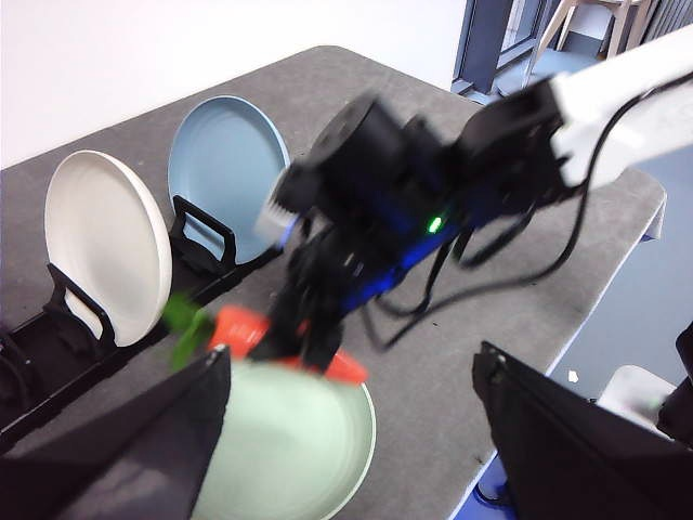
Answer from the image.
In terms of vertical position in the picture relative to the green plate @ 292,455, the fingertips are further up.
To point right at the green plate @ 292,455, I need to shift 58 millimetres to the left and 263 millimetres down.
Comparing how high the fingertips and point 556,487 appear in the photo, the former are higher.
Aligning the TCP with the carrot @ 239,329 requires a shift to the left.
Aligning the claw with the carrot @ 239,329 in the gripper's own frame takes 86 millimetres to the left and 107 millimetres down.
